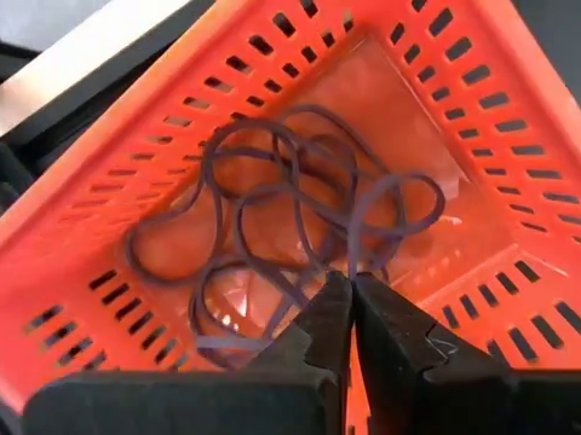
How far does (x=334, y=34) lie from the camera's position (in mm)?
112

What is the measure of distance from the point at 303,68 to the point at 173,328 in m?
0.109

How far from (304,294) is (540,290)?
0.251ft

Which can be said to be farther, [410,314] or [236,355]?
[236,355]

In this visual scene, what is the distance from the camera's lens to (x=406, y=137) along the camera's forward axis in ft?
0.408

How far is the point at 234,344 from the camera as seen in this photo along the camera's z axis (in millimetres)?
152

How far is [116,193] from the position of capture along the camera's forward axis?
0.387 feet

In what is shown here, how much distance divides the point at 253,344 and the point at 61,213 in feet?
0.266

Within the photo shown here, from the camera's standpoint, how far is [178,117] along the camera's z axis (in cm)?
10.3

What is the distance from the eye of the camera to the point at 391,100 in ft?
0.403

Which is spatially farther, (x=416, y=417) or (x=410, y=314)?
(x=410, y=314)

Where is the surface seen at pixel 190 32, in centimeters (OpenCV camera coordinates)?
(-2.0, -3.8, 8.1)

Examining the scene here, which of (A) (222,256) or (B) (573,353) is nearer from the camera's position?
(B) (573,353)

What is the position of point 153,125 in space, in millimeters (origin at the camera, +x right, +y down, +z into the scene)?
(-33, -22, 97)

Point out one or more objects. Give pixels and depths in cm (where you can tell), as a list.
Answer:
- orange basket [507,133]: 9.1 cm
- dark rubber band [392,212]

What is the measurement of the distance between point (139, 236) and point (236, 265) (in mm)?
39

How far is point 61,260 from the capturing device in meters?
0.132

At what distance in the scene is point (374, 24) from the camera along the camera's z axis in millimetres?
114
